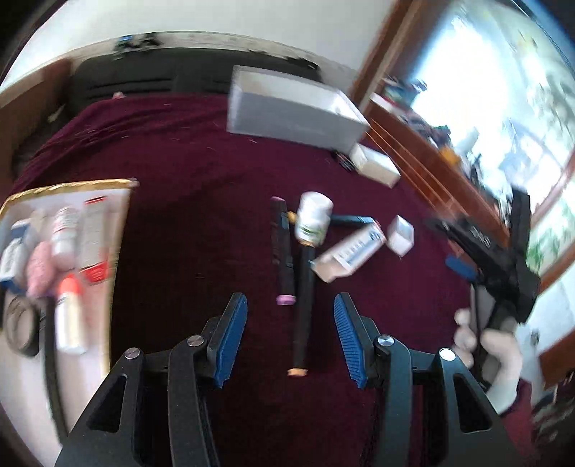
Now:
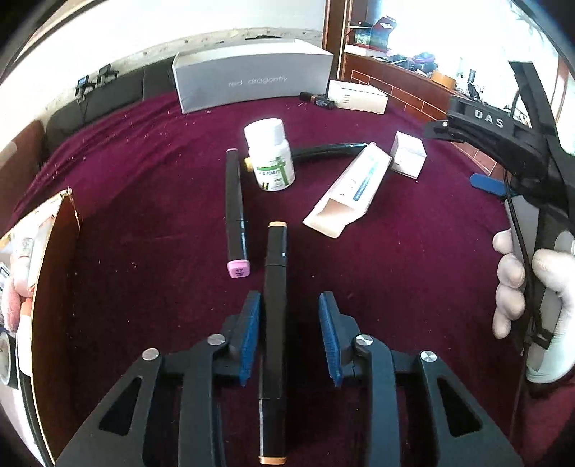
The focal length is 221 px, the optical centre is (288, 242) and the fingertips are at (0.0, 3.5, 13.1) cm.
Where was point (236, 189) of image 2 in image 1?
[285, 238]
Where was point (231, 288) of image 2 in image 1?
[277, 313]
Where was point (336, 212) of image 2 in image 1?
[333, 266]
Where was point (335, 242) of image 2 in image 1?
[326, 285]
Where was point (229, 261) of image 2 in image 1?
[281, 294]
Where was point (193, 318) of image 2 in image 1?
[252, 332]
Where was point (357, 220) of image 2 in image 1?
[345, 277]
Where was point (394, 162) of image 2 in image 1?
[387, 242]
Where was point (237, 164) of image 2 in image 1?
[286, 216]
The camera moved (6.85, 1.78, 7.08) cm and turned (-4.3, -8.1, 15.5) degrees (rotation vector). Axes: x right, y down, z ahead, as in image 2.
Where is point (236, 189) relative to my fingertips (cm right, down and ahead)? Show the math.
Match in image 1: (285, 238)
Lens distortion: small
Without the rotation = (285, 238) rotated by (4.3, 8.1, -15.5) degrees = (313, 218)
Shift in x = 313 − 236 = 77 px
Pixels from centre = 313 − 288 = 25 px
Depth = (focal length × move right − pixels from centre × move ahead) / shift = (221 × 6.85 − 25 × 7.08) / 77 = (1513.85 − 177) / 77 = 1336.85 / 77 = 17.4 cm
Right of the camera ≈ -4.2 cm
Down from the camera ≈ -4.3 cm
From the fingertips = (right, down, depth) − fingertips = (-4.2, -4.3, 17.4) − (0.0, 3.5, 13.1) = (-4.2, -7.8, 4.3) cm
Would closing now pinch that exact spot? no
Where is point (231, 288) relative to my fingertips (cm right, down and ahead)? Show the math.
Match in image 1: (277, 313)
Lens distortion: small
Without the rotation = (277, 313) rotated by (4.3, 8.1, -15.5) degrees = (325, 292)
Shift in x = 325 − 231 = 94 px
Pixels from centre = 325 − 288 = 37 px
Depth = (focal length × move right − pixels from centre × move ahead) / shift = (221 × 6.85 − 37 × 7.08) / 94 = (1513.85 − 261.96) / 94 = 1251.89 / 94 = 13.3 cm
Right of the camera ≈ -3.6 cm
Down from the camera ≈ 2.9 cm
From the fingertips = (right, down, depth) − fingertips = (-3.6, 2.9, 13.3) − (0.0, 3.5, 13.1) = (-3.6, -0.6, 0.2) cm
Would closing now pinch that exact spot? maybe
